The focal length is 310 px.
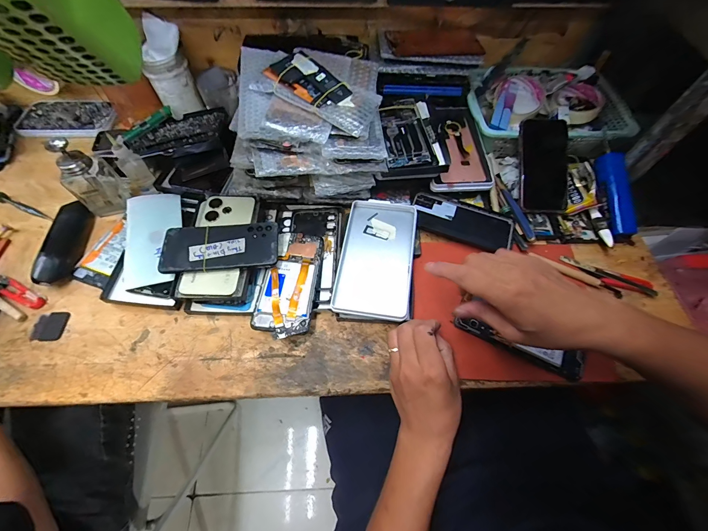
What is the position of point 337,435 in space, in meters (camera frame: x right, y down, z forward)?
(-0.032, 0.321, 0.580)

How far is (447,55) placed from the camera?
1.621ft

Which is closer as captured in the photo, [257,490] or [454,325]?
[454,325]

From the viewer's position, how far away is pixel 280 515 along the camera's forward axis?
2.880ft

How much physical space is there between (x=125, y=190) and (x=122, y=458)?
1.482ft

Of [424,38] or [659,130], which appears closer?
[659,130]

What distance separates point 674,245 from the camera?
0.554 meters

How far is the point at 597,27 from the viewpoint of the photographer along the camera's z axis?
0.492m

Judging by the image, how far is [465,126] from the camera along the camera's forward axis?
1.753ft

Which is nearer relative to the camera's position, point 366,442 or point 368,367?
point 368,367

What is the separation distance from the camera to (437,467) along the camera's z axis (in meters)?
0.325

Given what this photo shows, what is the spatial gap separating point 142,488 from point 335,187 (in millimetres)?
650

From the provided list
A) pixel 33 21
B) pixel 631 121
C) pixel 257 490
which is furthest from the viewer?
pixel 257 490

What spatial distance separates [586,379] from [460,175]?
1.062 ft

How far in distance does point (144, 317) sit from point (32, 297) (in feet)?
0.540

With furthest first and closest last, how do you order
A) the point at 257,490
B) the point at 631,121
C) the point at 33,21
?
the point at 257,490 → the point at 631,121 → the point at 33,21

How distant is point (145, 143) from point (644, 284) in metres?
0.809

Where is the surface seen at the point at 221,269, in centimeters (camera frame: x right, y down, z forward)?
(-18.1, 0.6, 42.0)

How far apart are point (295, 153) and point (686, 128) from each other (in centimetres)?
49.0

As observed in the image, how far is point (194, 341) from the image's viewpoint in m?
0.411

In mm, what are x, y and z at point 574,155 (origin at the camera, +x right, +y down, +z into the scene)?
(385, -192, 538)

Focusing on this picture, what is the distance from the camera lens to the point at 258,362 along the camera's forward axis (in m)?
0.397

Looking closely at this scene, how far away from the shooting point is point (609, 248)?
453mm
